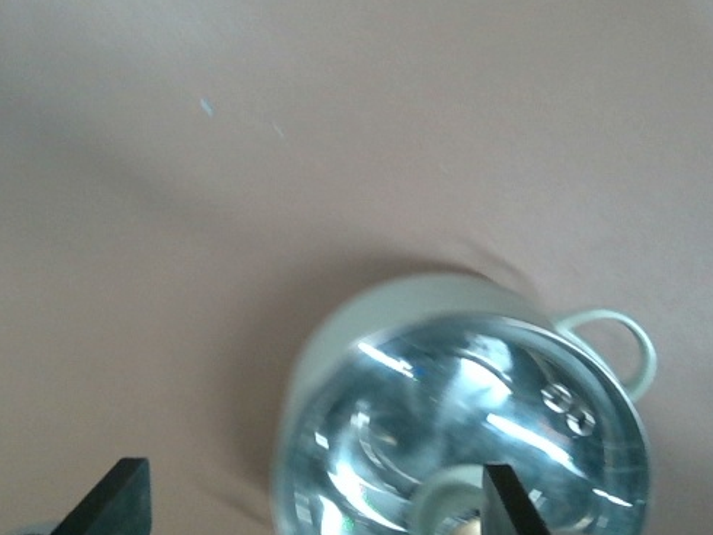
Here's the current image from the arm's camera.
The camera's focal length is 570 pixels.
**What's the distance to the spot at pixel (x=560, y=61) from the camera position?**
0.443 m

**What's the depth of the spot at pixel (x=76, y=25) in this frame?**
0.434 m

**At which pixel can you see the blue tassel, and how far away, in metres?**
Not visible

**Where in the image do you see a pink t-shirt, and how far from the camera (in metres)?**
Not in the image

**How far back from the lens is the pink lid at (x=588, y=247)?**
Pink lid not visible

